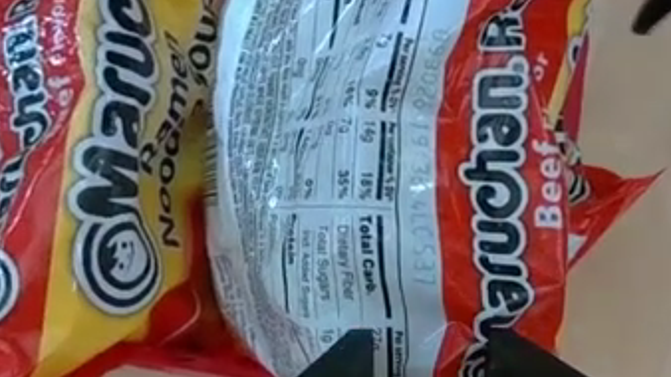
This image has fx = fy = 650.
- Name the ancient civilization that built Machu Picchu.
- The Inca civilization built Machu Picchu.
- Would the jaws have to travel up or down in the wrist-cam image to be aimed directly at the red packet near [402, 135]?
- Up, in the image.
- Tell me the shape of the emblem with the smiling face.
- It is round.
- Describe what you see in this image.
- Shiny Maruchan ramen noodle packets in red and yellow lie side by side on a pale surface, one with its nutrition label showing, with dark gripper tips at the bottom edge.
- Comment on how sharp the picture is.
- The picture is rather soft and blurry, so the smaller print is hard to read.
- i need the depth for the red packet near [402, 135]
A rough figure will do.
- It's about 11 cm away.
